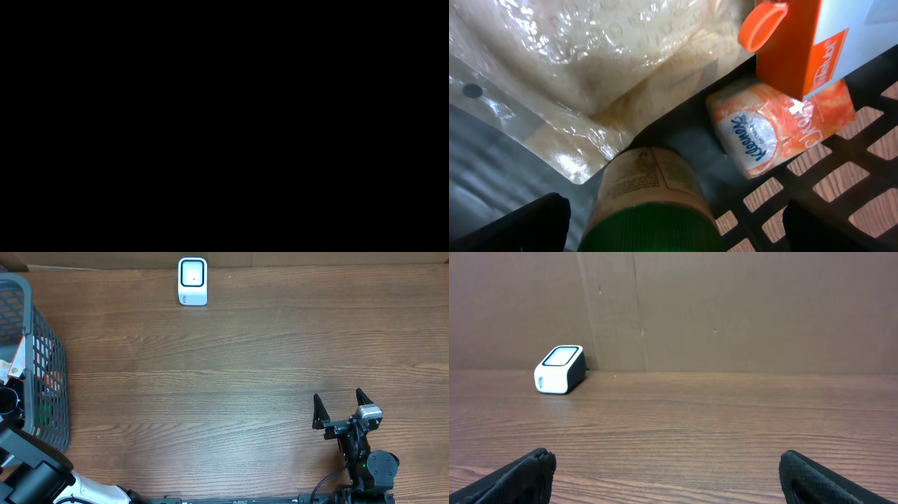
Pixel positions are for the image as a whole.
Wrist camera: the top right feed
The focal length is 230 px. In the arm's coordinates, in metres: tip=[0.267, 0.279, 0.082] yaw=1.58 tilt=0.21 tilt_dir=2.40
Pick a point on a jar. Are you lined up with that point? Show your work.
Jar: pixel (649, 185)
Where the gripper would land: (672, 207)
Gap right in the picture ≈ -0.009 m
Gap up in the picture ≈ 0.007 m
Picture right, in the arm's axes = (cos(yaw), sin(yaw)) = (cos(1.58), sin(1.58)) = (-0.009, 1.000)
Picture up, in the arm's axes = (-sin(yaw), cos(yaw)) = (-1.000, -0.009)
Move = gap right · picture right + gap up · picture up = -0.009 · (-0.009, 1.000) + 0.007 · (-1.000, -0.009) = (-0.007, -0.009) m
Goal = tip + move = (0.267, 0.279) + (-0.007, -0.009) = (0.260, 0.270) m
Length of the move = √((-0.007)² + (-0.009)²) = 0.011 m
Lined up (within 0.02 m)? 0.011 < 0.02, so yes
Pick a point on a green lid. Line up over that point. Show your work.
Green lid: pixel (652, 234)
Where the gripper would land: (672, 207)
Gap right in the picture ≈ -0.009 m
Gap up in the picture ≈ 0.006 m (measured parallel to the ground, though from here the point appears below the landing spot)
Picture right, in the arm's axes = (cos(yaw), sin(yaw)) = (cos(1.58), sin(1.58)) = (-0.009, 1.000)
Picture up, in the arm's axes = (-sin(yaw), cos(yaw)) = (-1.000, -0.009)
Move = gap right · picture right + gap up · picture up = -0.009 · (-0.009, 1.000) + 0.006 · (-1.000, -0.009) = (-0.006, -0.009) m
Goal = tip + move = (0.267, 0.279) + (-0.006, -0.009) = (0.261, 0.270) m
Length of the move = √((-0.006)² + (-0.009)²) = 0.011 m
Lined up already (within 0.02 m)? 0.011 < 0.02, so yes
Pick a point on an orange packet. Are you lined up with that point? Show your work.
Orange packet: pixel (775, 129)
Where the gripper would land: (672, 207)
Gap right in the picture ≈ 0.060 m
Gap up in the picture ≈ 0.023 m
Picture right, in the arm's axes = (cos(yaw), sin(yaw)) = (cos(1.58), sin(1.58)) = (-0.009, 1.000)
Picture up, in the arm's axes = (-sin(yaw), cos(yaw)) = (-1.000, -0.009)
Move = gap right · picture right + gap up · picture up = 0.060 · (-0.009, 1.000) + 0.023 · (-1.000, -0.009) = (-0.024, 0.060) m
Goal = tip + move = (0.267, 0.279) + (-0.024, 0.060) = (0.243, 0.339) m
Length of the move = √((-0.024)² + 0.060²) = 0.065 m
Lined up (within 0.02 m)? 0.065 ≥ 0.02, so no
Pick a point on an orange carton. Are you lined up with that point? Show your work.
Orange carton: pixel (799, 42)
Where the gripper would land: (672, 207)
Gap right in the picture ≈ 0.048 m
Gap up in the picture ≈ 0.067 m
Picture right, in the arm's axes = (cos(yaw), sin(yaw)) = (cos(1.58), sin(1.58)) = (-0.009, 1.000)
Picture up, in the arm's axes = (-sin(yaw), cos(yaw)) = (-1.000, -0.009)
Move = gap right · picture right + gap up · picture up = 0.048 · (-0.009, 1.000) + 0.067 · (-1.000, -0.009) = (-0.067, 0.047) m
Goal = tip + move = (0.267, 0.279) + (-0.067, 0.047) = (0.200, 0.326) m
Length of the move = √((-0.067)² + 0.047²) = 0.082 m
Lined up (within 0.02 m)? 0.082 ≥ 0.02, so no
